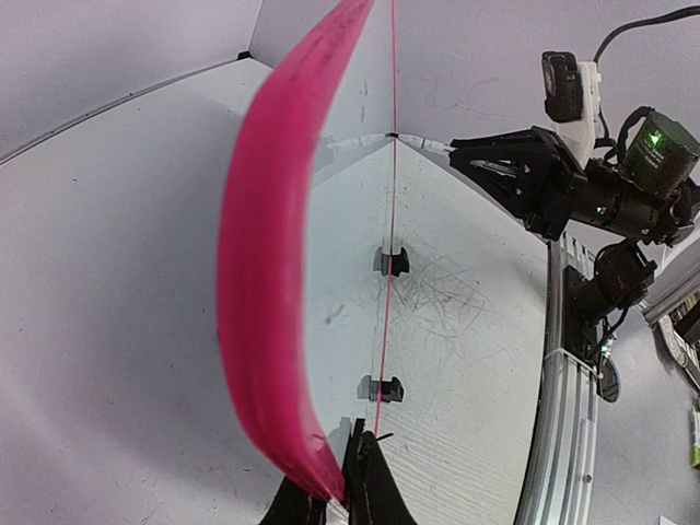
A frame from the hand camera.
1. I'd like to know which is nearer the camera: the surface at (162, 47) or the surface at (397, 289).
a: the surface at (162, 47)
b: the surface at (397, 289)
b
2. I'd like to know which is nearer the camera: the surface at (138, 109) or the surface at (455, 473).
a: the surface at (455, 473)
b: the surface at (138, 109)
a
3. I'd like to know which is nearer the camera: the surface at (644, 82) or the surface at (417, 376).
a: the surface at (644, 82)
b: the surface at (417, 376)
b
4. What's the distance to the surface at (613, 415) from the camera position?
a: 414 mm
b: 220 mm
a
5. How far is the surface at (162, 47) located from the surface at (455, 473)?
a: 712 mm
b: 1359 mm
a
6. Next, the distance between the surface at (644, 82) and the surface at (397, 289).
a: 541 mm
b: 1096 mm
a
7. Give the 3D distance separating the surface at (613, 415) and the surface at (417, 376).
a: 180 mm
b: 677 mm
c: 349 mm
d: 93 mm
c
